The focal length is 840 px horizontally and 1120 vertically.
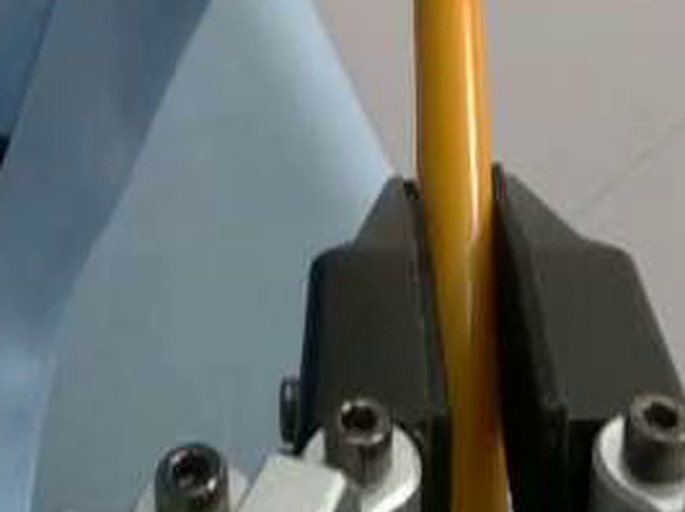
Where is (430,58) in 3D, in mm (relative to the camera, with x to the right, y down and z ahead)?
(14, -24, 134)

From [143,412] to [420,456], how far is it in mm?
468

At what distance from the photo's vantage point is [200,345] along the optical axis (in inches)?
21.33

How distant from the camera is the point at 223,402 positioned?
527mm

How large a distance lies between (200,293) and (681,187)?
1.151ft

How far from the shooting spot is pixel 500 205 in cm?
12.4

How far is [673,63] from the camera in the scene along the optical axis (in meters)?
0.631

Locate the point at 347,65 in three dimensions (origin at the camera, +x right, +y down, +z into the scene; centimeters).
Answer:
(0.5, -12.2, 71.8)

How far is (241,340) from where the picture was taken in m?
0.537

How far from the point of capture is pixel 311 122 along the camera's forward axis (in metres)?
0.588

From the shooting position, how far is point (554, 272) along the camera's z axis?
0.108 meters

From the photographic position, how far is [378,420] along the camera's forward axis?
0.088 metres

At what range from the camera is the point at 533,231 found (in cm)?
11.6

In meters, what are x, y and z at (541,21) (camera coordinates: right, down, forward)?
(0.162, -0.143, 0.674)

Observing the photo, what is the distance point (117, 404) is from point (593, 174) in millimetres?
366

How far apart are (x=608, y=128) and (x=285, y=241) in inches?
10.38

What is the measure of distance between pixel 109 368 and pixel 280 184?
143 millimetres
